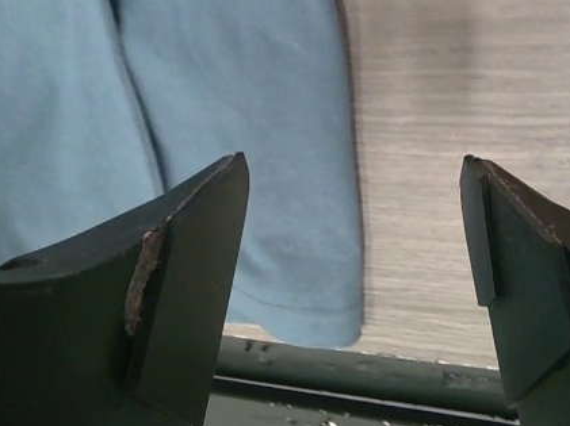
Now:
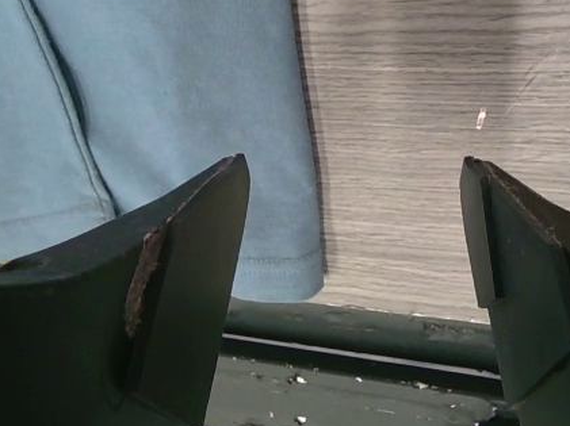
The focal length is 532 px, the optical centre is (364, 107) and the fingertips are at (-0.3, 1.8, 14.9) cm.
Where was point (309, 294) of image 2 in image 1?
[349, 342]
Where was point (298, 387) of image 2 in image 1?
out of view
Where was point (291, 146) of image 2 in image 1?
[343, 213]
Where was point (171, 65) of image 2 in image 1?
[250, 145]
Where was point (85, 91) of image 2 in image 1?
[170, 161]
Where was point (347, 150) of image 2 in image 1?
[387, 218]
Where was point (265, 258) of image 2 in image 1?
[317, 309]
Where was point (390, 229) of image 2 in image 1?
[421, 285]
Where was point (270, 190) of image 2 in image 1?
[323, 250]
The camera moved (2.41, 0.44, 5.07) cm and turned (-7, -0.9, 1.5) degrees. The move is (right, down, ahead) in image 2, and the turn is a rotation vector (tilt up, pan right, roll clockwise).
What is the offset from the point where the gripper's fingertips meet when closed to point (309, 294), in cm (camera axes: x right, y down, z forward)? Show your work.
In image 1: (349, 342)
Lens distortion: small
Without the rotation = (349, 342) rotated by (7, 0.9, -1.5) degrees = (363, 268)
Parallax in x = 363 - 309 = 54 px
Pixels from centre = 363 - 364 = -1 px
Depth = (focal length · move right - pixels from centre · move ahead) / parallax = (532 · 2.41 - (-1) · 5.07) / 54 = (1282.12 - (-5.07)) / 54 = 1287.19 / 54 = 23.8 cm
Right of the camera = (x - centre x) · depth / focal length = (309 - 364) · 23.8 / 532 = -2.5 cm
Down from the camera = (y - centre y) · depth / focal length = (294 - 107) · 23.8 / 532 = 8.4 cm
From the fingertips = (right, down, depth) - fingertips = (-2.5, 8.4, 23.8) - (-0.3, 1.8, 14.9) = (-2.2, 6.6, 8.9) cm
Between the fingers? no
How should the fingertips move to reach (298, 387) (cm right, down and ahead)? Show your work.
In image 1: out of view, so can't triangulate
Depth ≈ 27.1 cm
Right of the camera = (x - centre x) · depth / focal length = (298 - 364) · 27.1 / 532 = -3.4 cm
Down from the camera = (y - centre y) · depth / focal length = (387 - 107) · 27.1 / 532 = 14.3 cm
From the fingertips = (right, down, depth) - fingertips = (-3.4, 14.3, 27.1) - (-0.3, 1.8, 14.9) = (-3.1, 12.5, 12.2) cm
Between the fingers? no
